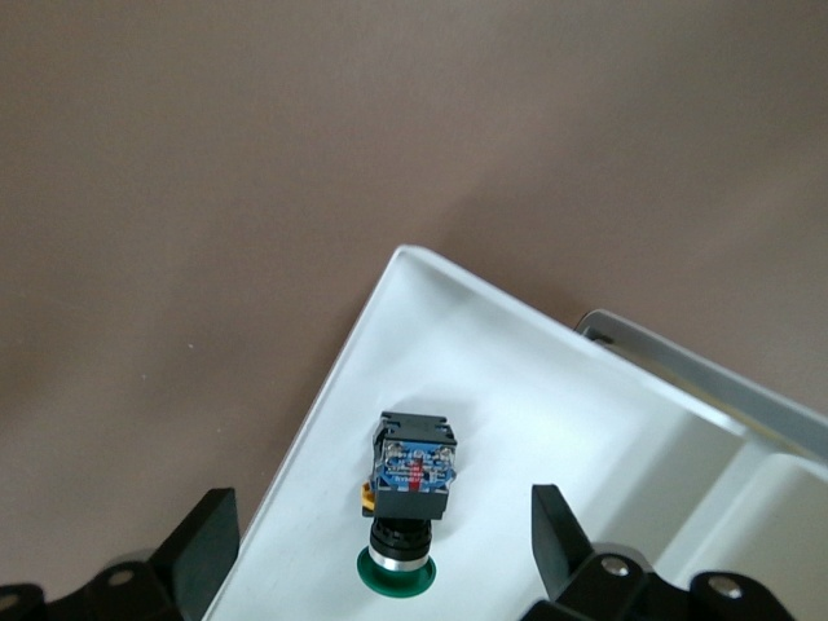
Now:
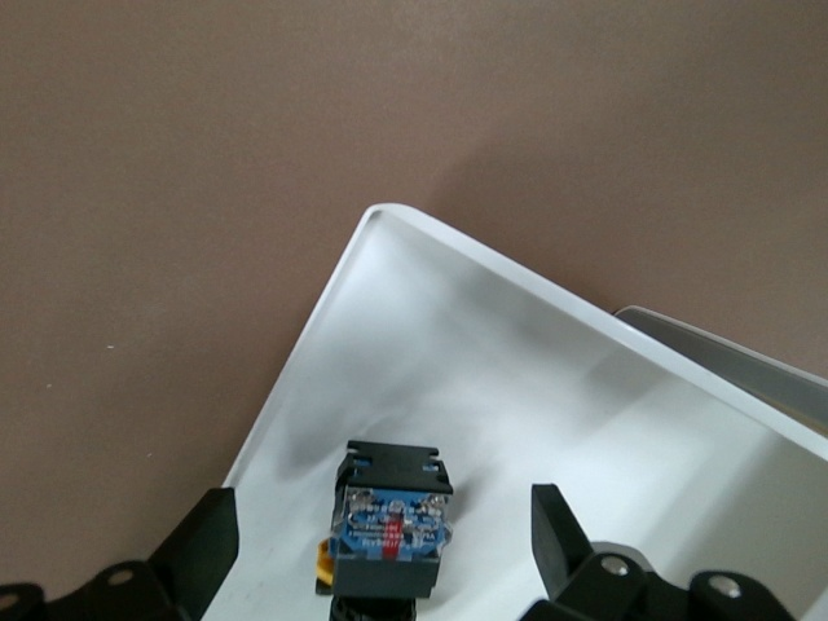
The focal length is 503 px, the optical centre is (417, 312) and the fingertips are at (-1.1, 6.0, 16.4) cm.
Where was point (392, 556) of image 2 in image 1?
[415, 489]
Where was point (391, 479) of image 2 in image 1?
[414, 435]
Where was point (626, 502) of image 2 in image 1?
[587, 457]
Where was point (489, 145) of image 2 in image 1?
[483, 185]
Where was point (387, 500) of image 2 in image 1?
[412, 449]
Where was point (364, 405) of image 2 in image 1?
[393, 385]
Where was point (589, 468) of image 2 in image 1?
[557, 431]
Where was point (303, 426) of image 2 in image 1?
[348, 403]
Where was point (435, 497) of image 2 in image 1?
[445, 448]
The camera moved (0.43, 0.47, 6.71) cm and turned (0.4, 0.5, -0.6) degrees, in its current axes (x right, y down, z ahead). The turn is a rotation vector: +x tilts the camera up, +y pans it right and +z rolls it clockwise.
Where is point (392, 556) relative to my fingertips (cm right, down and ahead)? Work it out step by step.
Same point in image 1: (415, 489)
Lens distortion: small
Without the rotation = (415, 489) rotated by (-0.4, -0.5, 0.6) degrees = (409, 493)
Disparity in y = 493 − 556 = -63 px
Pixels from centre = 493 − 312 = 181 px
Depth = (focal length × move down − pixels from centre × move ahead) / disparity = (503 × 0.47 − 181 × 6.71) / (-63) = (236.41 − 1214.51) / (-63) = -978.1 / (-63) = 15.5 cm
Right of the camera = (x − centre x) × depth / focal length = (392 − 417) × 15.5 / 503 = -0.8 cm
Down from the camera = (y − centre y) × depth / focal length = (556 − 312) × 15.5 / 503 = 7.5 cm
From the fingertips = (right, down, depth) − fingertips = (-0.8, 7.5, 15.5) − (-1.1, 6.0, 16.4) = (0.3, 1.5, -0.9) cm
Between the fingers? maybe
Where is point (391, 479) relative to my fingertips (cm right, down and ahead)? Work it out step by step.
Same point in image 1: (414, 435)
Lens distortion: small
Without the rotation = (414, 435) rotated by (-0.4, -0.5, 0.6) degrees = (408, 439)
Disparity in y = 439 − 479 = -40 px
Pixels from centre = 439 − 312 = 127 px
Depth = (focal length × move down − pixels from centre × move ahead) / disparity = (503 × 0.47 − 127 × 6.71) / (-40) = (236.41 − 852.17) / (-40) = -615.76 / (-40) = 15.4 cm
Right of the camera = (x − centre x) × depth / focal length = (391 − 417) × 15.4 / 503 = -0.8 cm
Down from the camera = (y − centre y) × depth / focal length = (479 − 312) × 15.4 / 503 = 5.1 cm
From the fingertips = (right, down, depth) − fingertips = (-0.8, 5.1, 15.4) − (-1.1, 6.0, 16.4) = (0.3, -0.9, -1.0) cm
Between the fingers? yes
